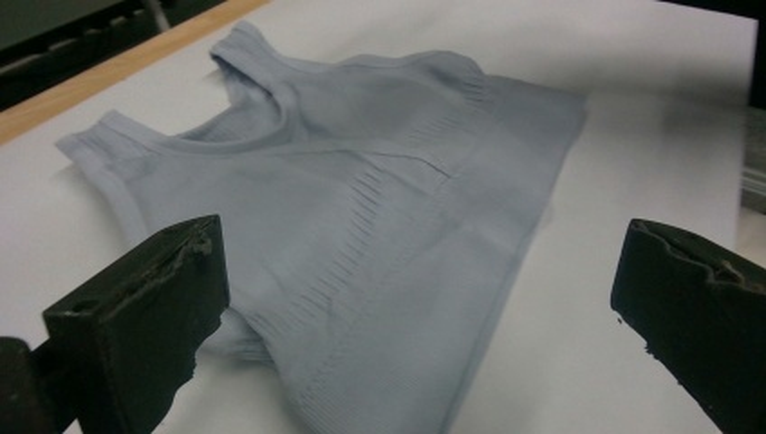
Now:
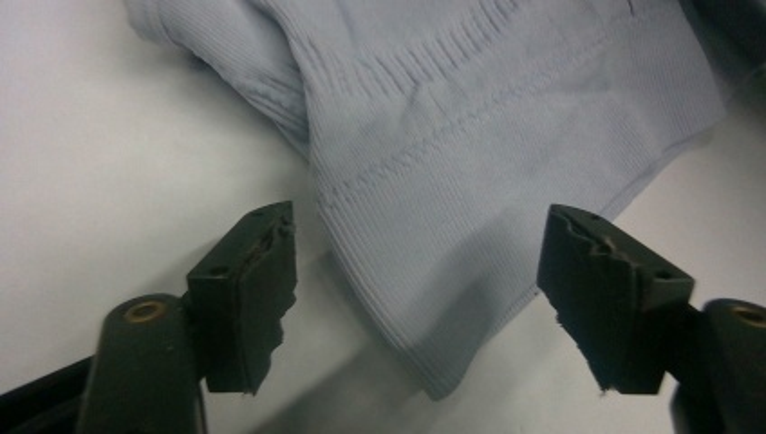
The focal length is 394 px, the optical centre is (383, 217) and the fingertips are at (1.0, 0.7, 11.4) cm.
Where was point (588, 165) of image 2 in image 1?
[466, 285]
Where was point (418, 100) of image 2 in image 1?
[333, 310]
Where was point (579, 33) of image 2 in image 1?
[420, 210]
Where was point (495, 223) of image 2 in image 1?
[416, 363]
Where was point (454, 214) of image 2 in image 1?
[383, 373]
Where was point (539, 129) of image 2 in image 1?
[420, 283]
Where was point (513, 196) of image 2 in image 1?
[422, 337]
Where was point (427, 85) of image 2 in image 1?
[336, 297]
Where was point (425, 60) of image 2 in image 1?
[330, 280]
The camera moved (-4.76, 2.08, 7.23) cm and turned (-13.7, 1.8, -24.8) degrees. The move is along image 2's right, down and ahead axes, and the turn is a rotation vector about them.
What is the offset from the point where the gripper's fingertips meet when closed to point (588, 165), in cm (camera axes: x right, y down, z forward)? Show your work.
Same point in image 1: (466, 285)
Lens distortion: small
With the camera's turn undone = (466, 285) rotated by (13.7, -1.8, 24.8) degrees = (437, 218)
Parallax in x = 437 - 588 = -151 px
Pixels from centre = 437 - 383 = 54 px
Depth = (focal length · move right - pixels from centre · move ahead) / parallax = (394 · (-4.76) - 54 · 7.23) / (-151) = (-1875.44 - 390.42) / (-151) = -2265.86 / (-151) = 15.0 cm
Right of the camera = (x - centre x) · depth / focal length = (588 - 383) · 15.0 / 394 = 7.8 cm
Down from the camera = (y - centre y) · depth / focal length = (165 - 217) · 15.0 / 394 = -2.0 cm
From the fingertips = (right, down, depth) - fingertips = (7.8, -2.0, 15.0) - (1.0, 0.7, 11.4) = (6.8, -2.7, 3.6) cm
Between the fingers? no
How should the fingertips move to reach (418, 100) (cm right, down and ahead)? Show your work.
Same point in image 1: (333, 310)
Lens distortion: small
With the camera's turn undone = (333, 310) rotated by (13.7, -1.8, 24.8) degrees = (308, 186)
Parallax in x = 308 - 418 = -110 px
Pixels from centre = 308 - 383 = -75 px
Depth = (focal length · move right - pixels from centre · move ahead) / parallax = (394 · (-4.76) - (-75) · 7.23) / (-110) = (-1875.44 - (-542.25)) / (-110) = -1333.19 / (-110) = 12.1 cm
Right of the camera = (x - centre x) · depth / focal length = (418 - 383) · 12.1 / 394 = 1.1 cm
Down from the camera = (y - centre y) · depth / focal length = (100 - 217) · 12.1 / 394 = -3.6 cm
From the fingertips = (right, down, depth) - fingertips = (1.1, -3.6, 12.1) - (1.0, 0.7, 11.4) = (0.1, -4.3, 0.7) cm
Between the fingers? no
